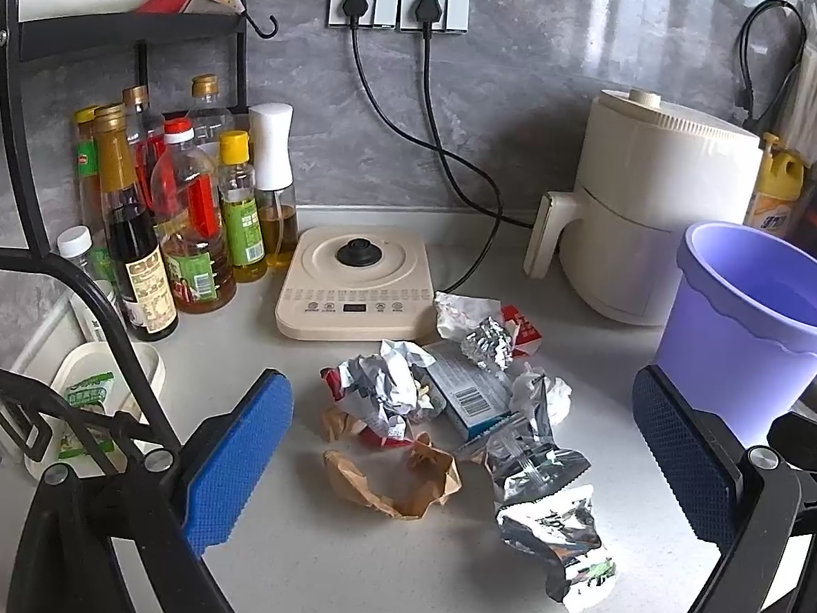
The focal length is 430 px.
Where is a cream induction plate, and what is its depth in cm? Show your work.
Location: (357, 287)
Opposite edges: (284, 284), (432, 284)
Size in the image = 432 - 284 = 148 px
Actual size ≈ 16.9 cm
Distance = focal length * actual size / size in the image = 430 * 16.9 / 148 = 49.1 cm
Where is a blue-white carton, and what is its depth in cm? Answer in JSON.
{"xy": [471, 394], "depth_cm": 34.8}
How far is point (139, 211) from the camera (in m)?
0.324
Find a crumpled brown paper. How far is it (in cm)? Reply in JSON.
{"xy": [434, 487], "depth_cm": 25.2}
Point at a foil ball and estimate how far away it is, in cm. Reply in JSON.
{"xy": [485, 349], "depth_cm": 35.5}
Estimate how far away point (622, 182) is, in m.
0.425
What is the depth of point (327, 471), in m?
0.266
